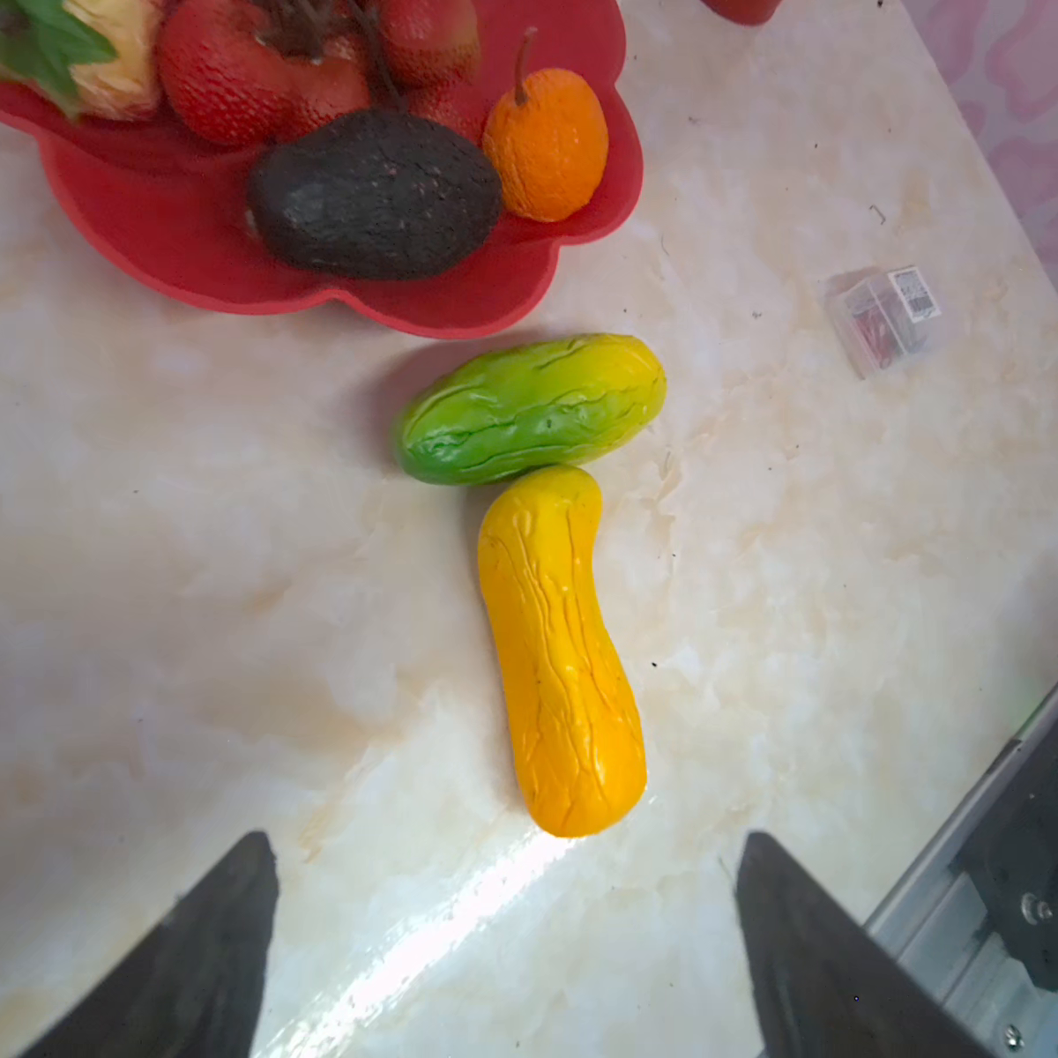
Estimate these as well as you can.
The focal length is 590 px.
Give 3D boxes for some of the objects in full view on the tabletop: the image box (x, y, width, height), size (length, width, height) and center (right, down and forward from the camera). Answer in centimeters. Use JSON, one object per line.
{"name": "yellow squash", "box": [478, 466, 168, 372], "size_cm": [11.2, 3.8, 4.3], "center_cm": [0.6, 4.1, 21.4]}

